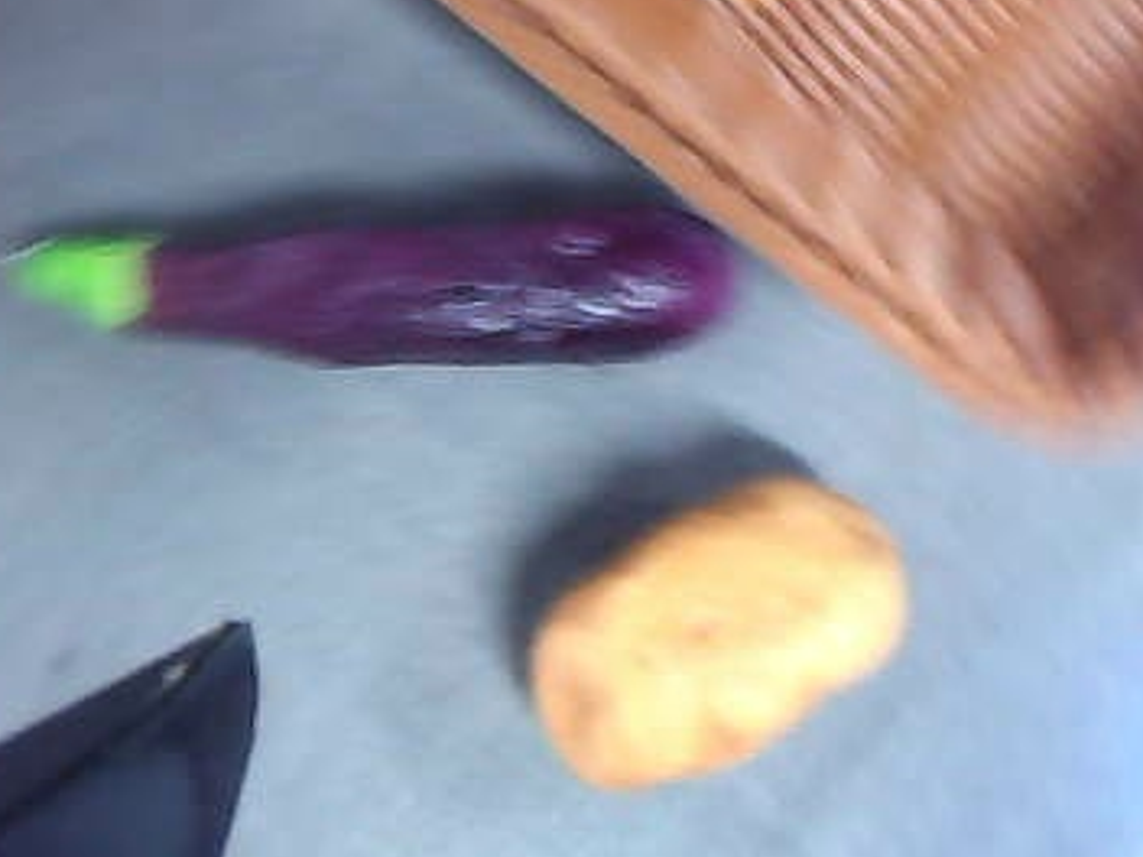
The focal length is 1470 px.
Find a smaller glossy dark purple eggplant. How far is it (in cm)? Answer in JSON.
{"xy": [599, 284], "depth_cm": 35.5}
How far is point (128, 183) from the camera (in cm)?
37.4
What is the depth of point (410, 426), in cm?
37.9
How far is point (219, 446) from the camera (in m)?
0.369
